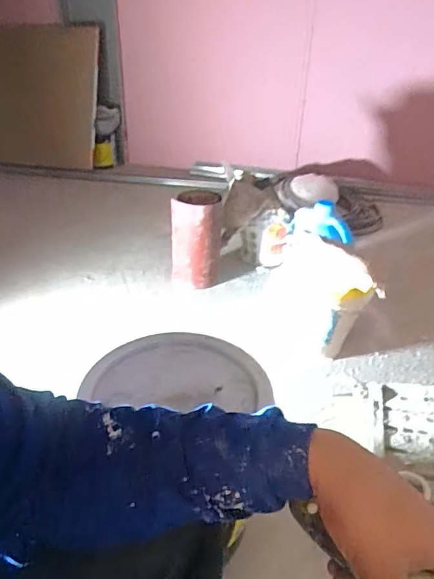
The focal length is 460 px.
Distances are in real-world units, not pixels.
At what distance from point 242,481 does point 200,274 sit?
1242 millimetres

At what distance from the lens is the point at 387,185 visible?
8.102 ft

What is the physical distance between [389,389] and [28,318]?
118.8 cm

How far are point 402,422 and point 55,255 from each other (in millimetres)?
1545

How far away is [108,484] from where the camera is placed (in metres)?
0.330

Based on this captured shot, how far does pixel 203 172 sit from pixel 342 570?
96.06 inches

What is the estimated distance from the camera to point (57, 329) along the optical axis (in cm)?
161.3

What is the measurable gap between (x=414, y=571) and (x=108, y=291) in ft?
4.715

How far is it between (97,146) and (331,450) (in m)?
2.476

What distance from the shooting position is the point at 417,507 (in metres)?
0.291

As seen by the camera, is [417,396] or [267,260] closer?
[417,396]

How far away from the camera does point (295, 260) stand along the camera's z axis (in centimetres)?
160.5

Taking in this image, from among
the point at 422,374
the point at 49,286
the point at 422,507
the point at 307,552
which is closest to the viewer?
the point at 422,507

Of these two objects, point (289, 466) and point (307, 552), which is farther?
point (307, 552)

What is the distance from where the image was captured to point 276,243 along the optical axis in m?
1.653

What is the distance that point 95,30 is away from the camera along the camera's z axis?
1.836 metres

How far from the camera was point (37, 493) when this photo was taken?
32.1 centimetres

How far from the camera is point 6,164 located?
8.252ft

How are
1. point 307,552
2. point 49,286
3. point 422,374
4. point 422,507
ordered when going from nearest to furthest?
point 422,507 → point 307,552 → point 422,374 → point 49,286

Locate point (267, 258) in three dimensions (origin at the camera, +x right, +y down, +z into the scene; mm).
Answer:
(180, -111, 1665)

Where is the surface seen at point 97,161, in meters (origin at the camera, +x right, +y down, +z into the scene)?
(-0.678, -0.725, 2.614)

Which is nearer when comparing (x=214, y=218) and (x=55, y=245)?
(x=214, y=218)

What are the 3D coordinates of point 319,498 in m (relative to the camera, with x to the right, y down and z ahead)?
(0.064, 0.131, 0.290)
